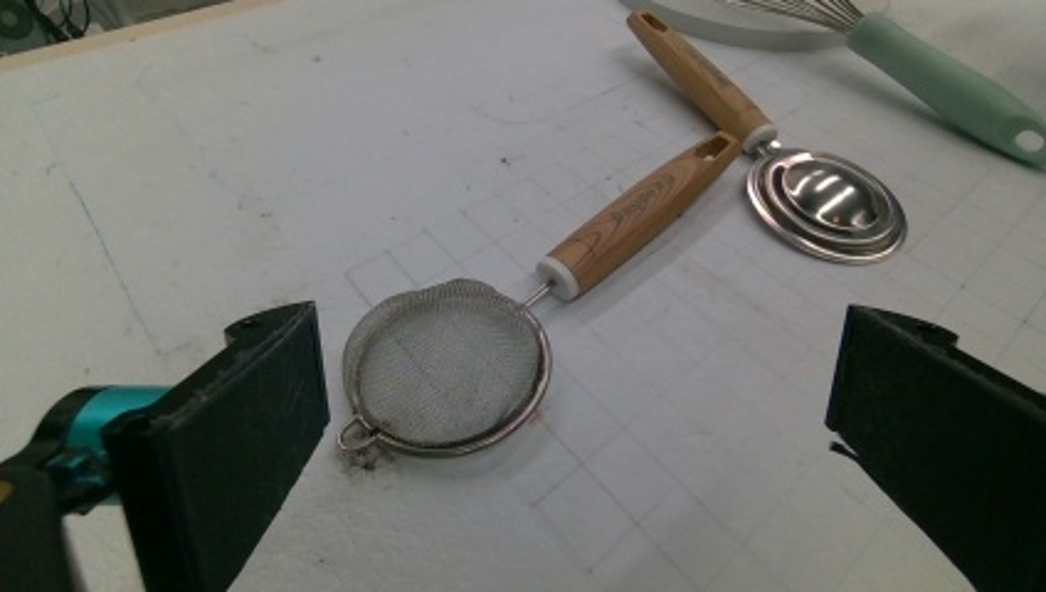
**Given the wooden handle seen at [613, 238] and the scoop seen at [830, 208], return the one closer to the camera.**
the wooden handle

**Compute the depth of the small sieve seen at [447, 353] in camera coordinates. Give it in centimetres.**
~19.6 centimetres

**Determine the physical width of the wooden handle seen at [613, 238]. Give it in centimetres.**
~2.2 centimetres

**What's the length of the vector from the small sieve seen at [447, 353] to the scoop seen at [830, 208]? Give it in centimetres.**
~18.6 centimetres

